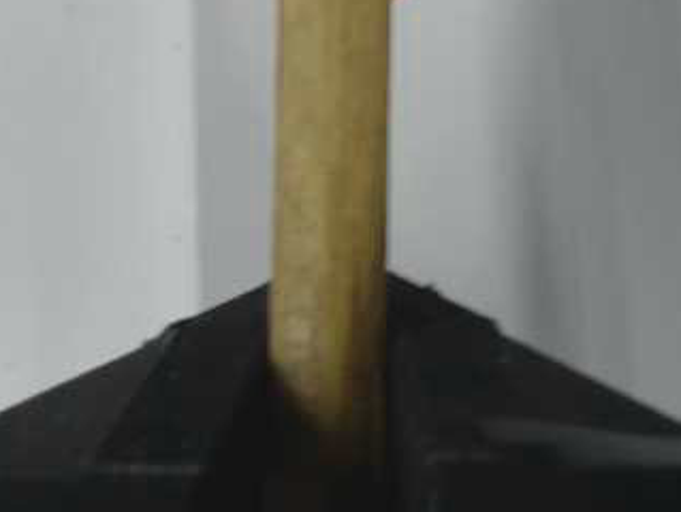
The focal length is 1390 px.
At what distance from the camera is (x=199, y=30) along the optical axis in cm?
22.6

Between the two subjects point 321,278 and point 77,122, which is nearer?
point 321,278

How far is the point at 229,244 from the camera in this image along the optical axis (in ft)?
0.721

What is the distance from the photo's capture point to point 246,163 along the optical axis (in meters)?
0.223

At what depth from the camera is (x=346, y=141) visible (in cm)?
12.6

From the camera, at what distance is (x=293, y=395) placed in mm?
124

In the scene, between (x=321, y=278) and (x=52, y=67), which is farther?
(x=52, y=67)

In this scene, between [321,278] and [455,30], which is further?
[455,30]

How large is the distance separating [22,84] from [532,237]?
0.090 meters

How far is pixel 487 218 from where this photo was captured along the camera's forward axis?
0.781 feet

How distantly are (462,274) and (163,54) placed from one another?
0.203 ft

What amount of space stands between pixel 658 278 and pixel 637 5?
1.94 inches

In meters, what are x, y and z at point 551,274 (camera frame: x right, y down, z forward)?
(0.036, 0.003, 0.236)

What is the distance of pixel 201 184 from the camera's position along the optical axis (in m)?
0.222

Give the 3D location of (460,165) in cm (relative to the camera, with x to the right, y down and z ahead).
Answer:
(2.1, -1.6, 24.0)

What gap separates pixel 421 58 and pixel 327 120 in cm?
12.0

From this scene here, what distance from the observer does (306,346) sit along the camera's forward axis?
0.124 metres
